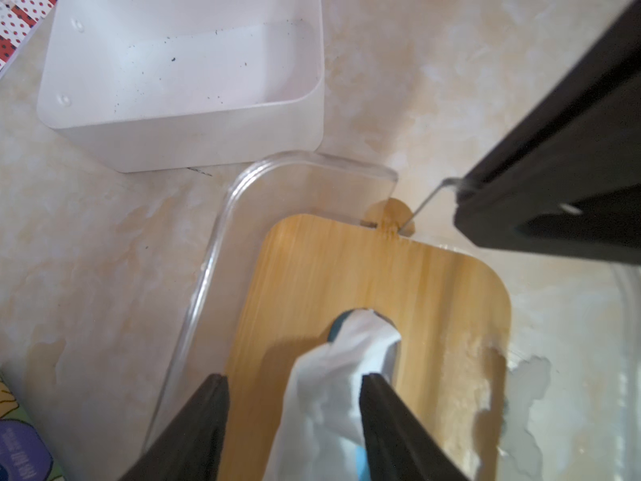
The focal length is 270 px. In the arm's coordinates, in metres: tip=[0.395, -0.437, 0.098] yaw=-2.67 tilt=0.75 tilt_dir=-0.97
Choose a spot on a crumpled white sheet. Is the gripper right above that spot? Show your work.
Crumpled white sheet: pixel (335, 366)
Spot straight below the gripper: (294, 384)
Error right in the image ≈ 0.016 m
Error up in the image ≈ 0.007 m
Image right, in the arm's axes = (cos(yaw), sin(yaw)) = (cos(-2.67), sin(-2.67)) = (-0.891, -0.454)
Image up, in the arm's axes = (-sin(yaw), cos(yaw)) = (0.454, -0.891)
Move = error right × image right + error up × image up = 0.016 × (-0.891, -0.454) + 0.007 × (0.454, -0.891) = (-0.011, -0.014) m
Goal = tip + move = (0.395, -0.437) + (-0.011, -0.014) = (0.384, -0.451) m
Length of the move = √((-0.011)² + (-0.014)²) = 0.018 m
Lined up (within 0.02 m)? 0.018 < 0.02, so yes
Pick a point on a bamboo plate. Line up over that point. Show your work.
Bamboo plate: pixel (422, 300)
Spot straight below the gripper: (294, 384)
Error right in the image ≈ 0.053 m
Error up in the image ≈ 0.030 m
Image right, in the arm's axes = (cos(yaw), sin(yaw)) = (cos(-2.67), sin(-2.67)) = (-0.891, -0.454)
Image up, in the arm's axes = (-sin(yaw), cos(yaw)) = (0.454, -0.891)
Move = error right × image right + error up × image up = 0.053 × (-0.891, -0.454) + 0.030 × (0.454, -0.891) = (-0.034, -0.051) m
Goal = tip + move = (0.395, -0.437) + (-0.034, -0.051) = (0.361, -0.488) m
Length of the move = √((-0.034)² + (-0.051)²) = 0.061 m
Already lined up (within 0.02 m)? 0.061 ≥ 0.02, so no
